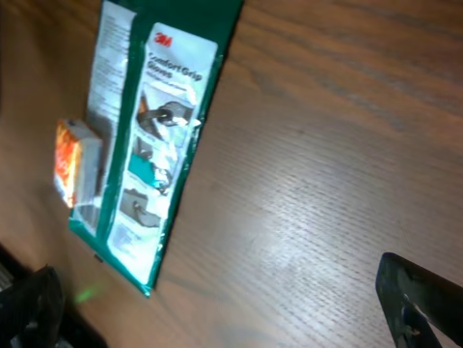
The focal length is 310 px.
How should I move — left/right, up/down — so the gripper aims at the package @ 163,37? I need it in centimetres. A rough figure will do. left 4 centimeters; up 7 centimeters
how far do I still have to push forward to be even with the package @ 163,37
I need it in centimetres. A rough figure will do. 19 centimeters
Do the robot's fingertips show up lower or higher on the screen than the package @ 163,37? lower
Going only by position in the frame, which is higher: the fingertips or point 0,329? the fingertips
